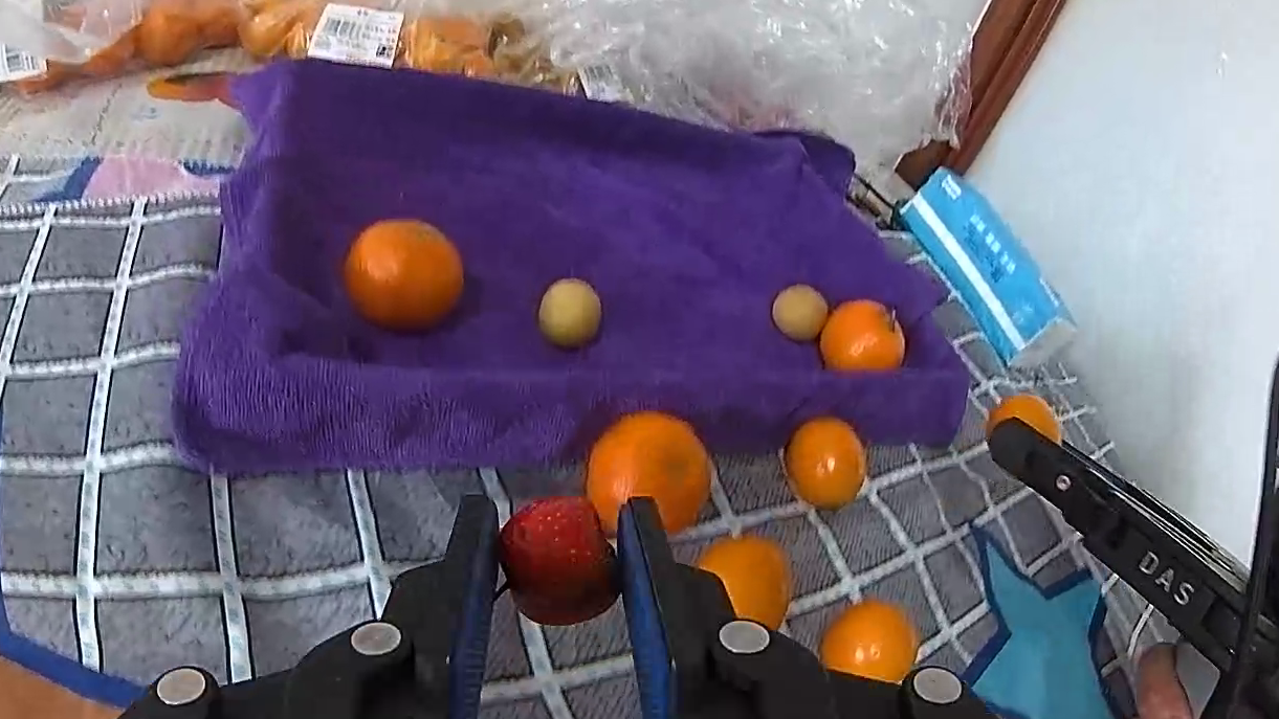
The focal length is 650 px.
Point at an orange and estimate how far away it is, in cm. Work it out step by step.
Location: (651, 454)
Edges: (586, 473), (710, 471)
Span in the image = √((710 - 586)² + (473 - 471)²) = 124 px
Actual span ≈ 3.9 cm
Depth = focal length · actual span / span in the image = 650 · 3.9 / 124 = 20.4 cm
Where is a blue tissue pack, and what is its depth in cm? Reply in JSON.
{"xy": [1023, 317], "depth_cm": 36.8}
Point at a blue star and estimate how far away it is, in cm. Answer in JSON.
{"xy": [1035, 671], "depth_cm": 20.3}
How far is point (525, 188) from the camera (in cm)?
31.8
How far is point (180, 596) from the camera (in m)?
0.137
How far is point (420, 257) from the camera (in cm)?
21.2
